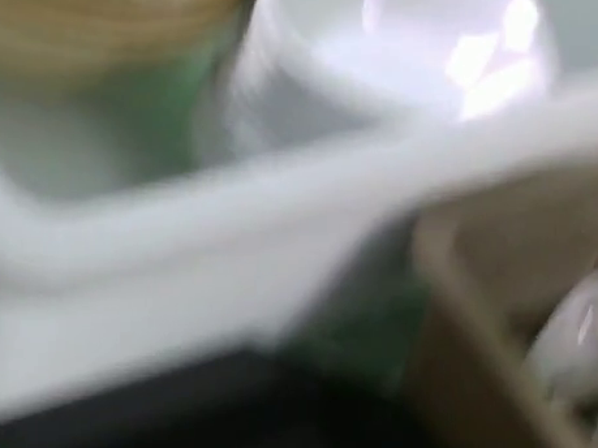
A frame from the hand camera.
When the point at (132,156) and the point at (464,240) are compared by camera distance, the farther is the point at (132,156).
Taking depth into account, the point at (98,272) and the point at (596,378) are 29 cm apart.
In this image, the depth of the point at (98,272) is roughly 36 cm.
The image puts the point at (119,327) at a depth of 41 cm.
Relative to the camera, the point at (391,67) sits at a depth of 55 cm.
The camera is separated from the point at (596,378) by 57 cm.
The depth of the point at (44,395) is 42 cm.
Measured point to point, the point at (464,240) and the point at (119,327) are 15 cm apart.
